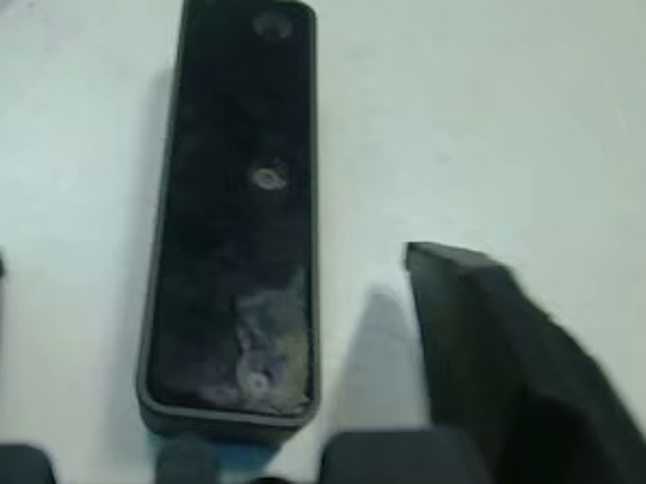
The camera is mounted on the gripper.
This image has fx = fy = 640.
Q1. Say the depth of the spot at <50, 109>. I need it in mm. No need to be exact.
A1. 128

Q2. Is the camera more than 200 millimetres away from the spot at <139, 407>? Return a boolean.
A2. False

Q3. Say which is more distant from the camera: the spot at <599, 284> or the spot at <299, 385>.
A3. spot at <599, 284>

Q4. Tell me the distance from the camera to the spot at <433, 104>. I need it in mm. No need to be exact.
A4. 152

Q5. Distance, the spot at <299, 385> to the spot at <139, 407> (mm)? No need to be exact.
A5. 24

